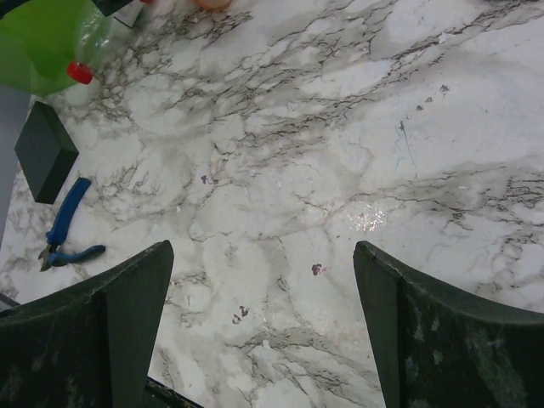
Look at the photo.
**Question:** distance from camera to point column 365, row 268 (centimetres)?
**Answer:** Estimated at 12.9 centimetres.

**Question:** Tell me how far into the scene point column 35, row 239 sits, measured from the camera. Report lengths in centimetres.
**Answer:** It's roughly 54.0 centimetres from the lens.

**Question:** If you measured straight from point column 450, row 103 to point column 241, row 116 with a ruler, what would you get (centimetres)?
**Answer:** I get 18.2 centimetres.

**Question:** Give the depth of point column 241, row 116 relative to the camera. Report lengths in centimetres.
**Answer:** 32.2 centimetres.

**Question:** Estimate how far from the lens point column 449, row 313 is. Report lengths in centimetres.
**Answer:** Close to 7.0 centimetres.

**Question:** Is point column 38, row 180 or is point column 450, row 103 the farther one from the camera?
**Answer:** The farther one is point column 38, row 180.

